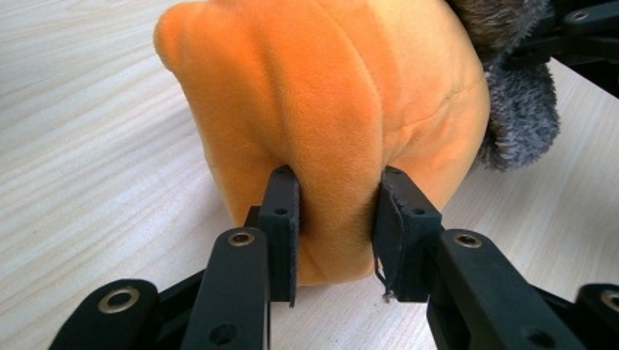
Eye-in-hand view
### Where along the depth axis is the orange plush at (329, 131), counting from the camera in mm? Return JSON.
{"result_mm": 85}

### Which has more distance from the camera: the point at (358, 172) or the point at (517, 48)? Return JSON.
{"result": "point at (517, 48)"}

### Which is nearest the camera out of the point at (520, 226) and the point at (264, 171)? Return JSON.
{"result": "point at (264, 171)"}

### Is the point at (583, 149) more in the foreground than the point at (356, 188)? Return JSON.
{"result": false}

### Tell me the distance from the viewpoint to the point at (485, 314). In mm, please. Return JSON.
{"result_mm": 50}

### The orange plush at (329, 131) is how far from the point at (264, 171) in mm? Return JSON.
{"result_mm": 32}

